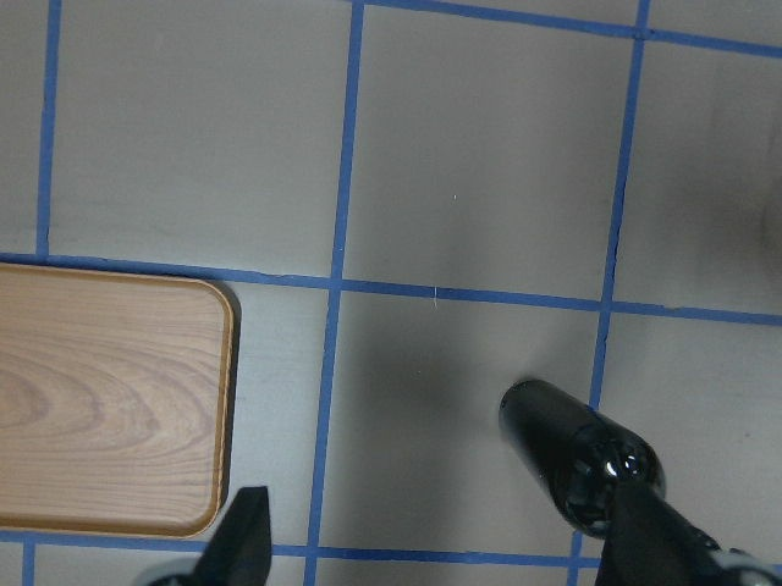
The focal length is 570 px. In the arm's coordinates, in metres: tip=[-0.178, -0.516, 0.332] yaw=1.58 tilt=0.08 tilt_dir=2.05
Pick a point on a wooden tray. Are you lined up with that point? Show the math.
Wooden tray: pixel (115, 360)
Where the gripper would land: (380, 334)
Offset right in the picture ≈ -0.224 m
Offset up in the picture ≈ -0.018 m
Picture right, in the arm's axes = (cos(yaw), sin(yaw)) = (cos(1.58), sin(1.58)) = (-0.009, 1.000)
Picture up, in the arm's axes = (-sin(yaw), cos(yaw)) = (-1.000, -0.009)
Move = offset right × picture right + offset up × picture up = -0.224 × (-0.009, 1.000) + (-0.018) × (-1.000, -0.009) = (0.020, -0.224) m
Target = tip + move = (-0.178, -0.516) + (0.020, -0.224) = (-0.158, -0.740) m
Distance to move = √(0.020² + (-0.224)²) = 0.225 m
Lined up (within 0.02 m)? 0.225 ≥ 0.02, so no
